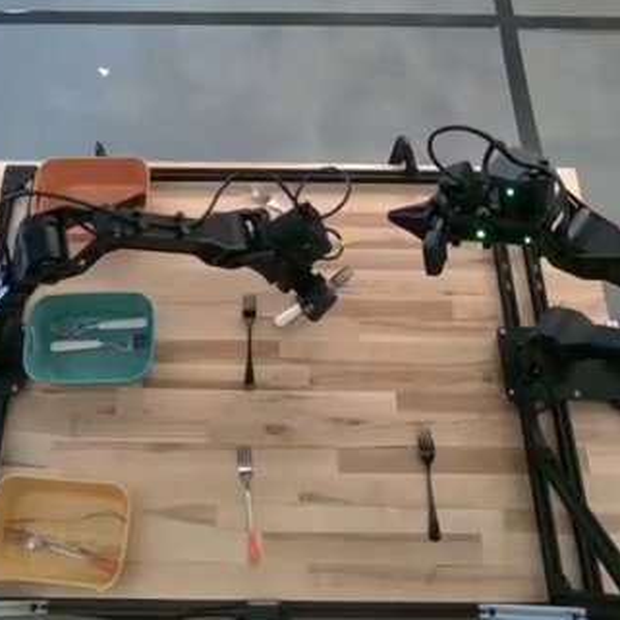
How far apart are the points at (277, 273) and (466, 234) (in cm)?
28.1
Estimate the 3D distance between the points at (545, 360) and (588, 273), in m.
0.221
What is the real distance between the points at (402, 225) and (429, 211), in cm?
5.5
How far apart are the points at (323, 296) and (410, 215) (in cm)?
17.7
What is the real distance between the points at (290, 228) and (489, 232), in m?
0.266
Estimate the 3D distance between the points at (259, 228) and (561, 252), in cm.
39.0
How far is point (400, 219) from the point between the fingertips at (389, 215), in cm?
2.4
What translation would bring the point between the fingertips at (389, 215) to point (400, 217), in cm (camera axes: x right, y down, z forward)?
1.2, 0.5, -2.2
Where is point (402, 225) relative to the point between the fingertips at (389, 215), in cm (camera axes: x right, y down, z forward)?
1.6, 1.5, -1.4
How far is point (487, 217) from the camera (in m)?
0.797
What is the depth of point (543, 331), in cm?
90.8
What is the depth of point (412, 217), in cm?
86.2
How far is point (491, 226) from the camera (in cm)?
80.2
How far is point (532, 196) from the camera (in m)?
0.736
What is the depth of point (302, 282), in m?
0.978
